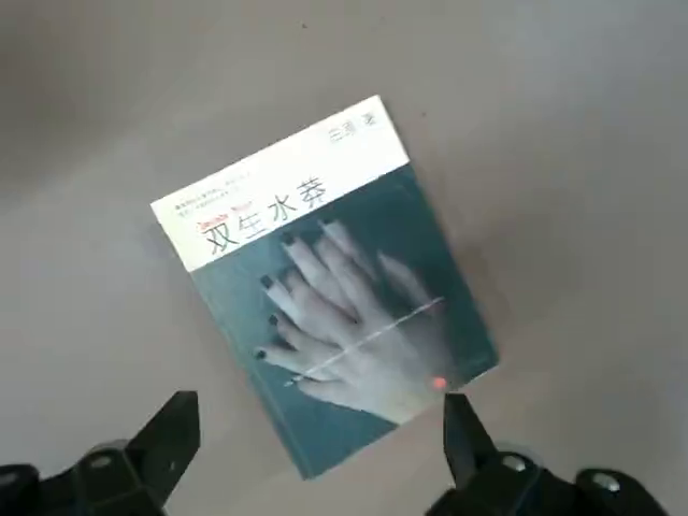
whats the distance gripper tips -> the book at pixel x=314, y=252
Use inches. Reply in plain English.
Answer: The distance from the fingertips to the book at pixel x=314, y=252 is 5.5 in.
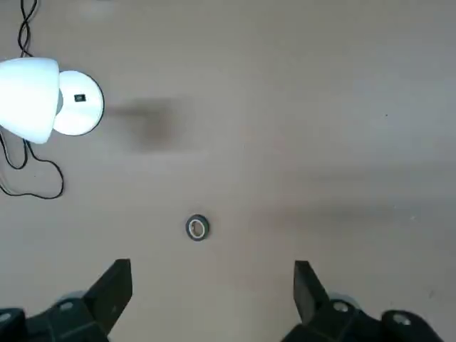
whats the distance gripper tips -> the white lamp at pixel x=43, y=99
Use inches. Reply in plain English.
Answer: The distance from the fingertips to the white lamp at pixel x=43, y=99 is 12.1 in.
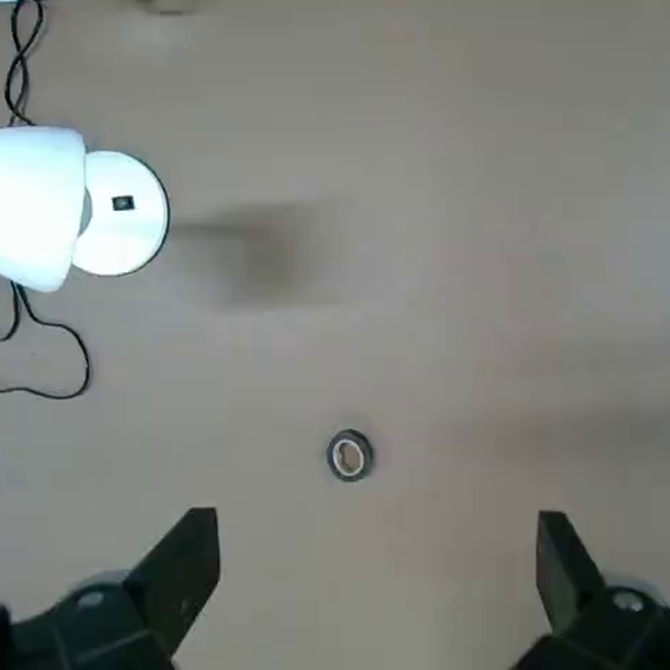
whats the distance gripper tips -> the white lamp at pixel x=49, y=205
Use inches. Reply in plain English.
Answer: The distance from the fingertips to the white lamp at pixel x=49, y=205 is 12.2 in.
